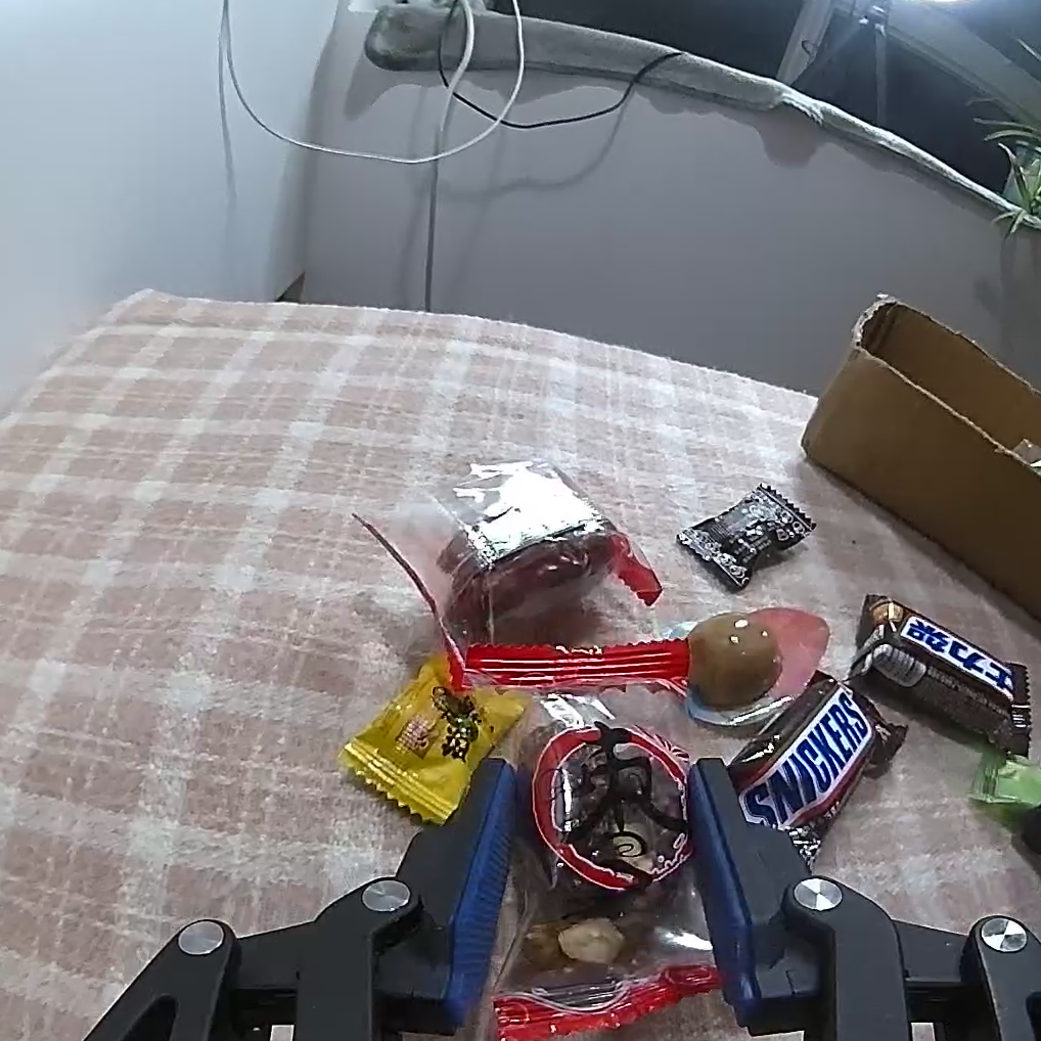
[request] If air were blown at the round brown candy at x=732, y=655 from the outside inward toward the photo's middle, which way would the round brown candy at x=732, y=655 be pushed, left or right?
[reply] left
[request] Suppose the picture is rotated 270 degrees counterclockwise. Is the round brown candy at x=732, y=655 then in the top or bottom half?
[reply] bottom
